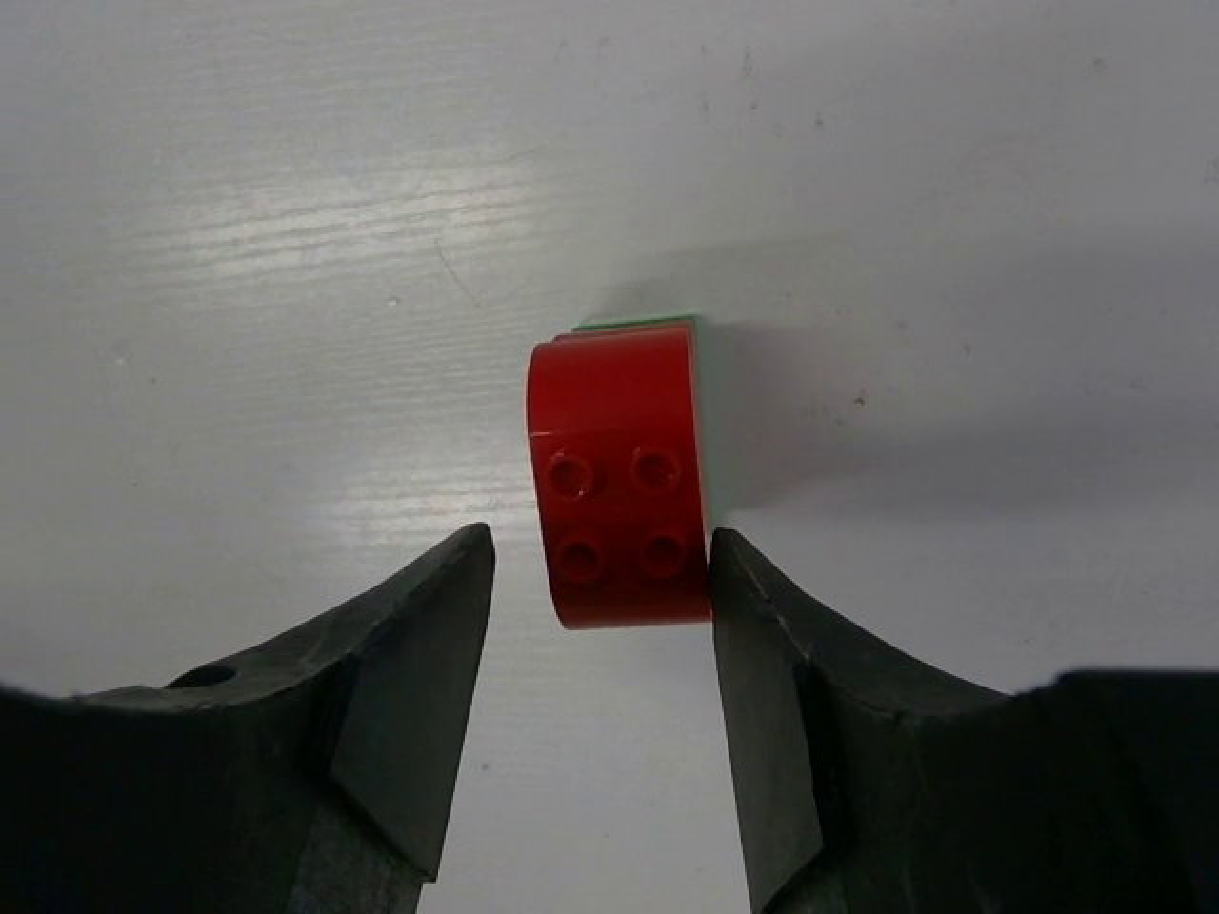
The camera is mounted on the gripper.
Operator: Please, the length of the red brick (cm)? Leave out the unit.
Robot: 6.1
Operator: Edge to edge, how wide is the red brick (cm)? Leave out the unit.
Robot: 3.2
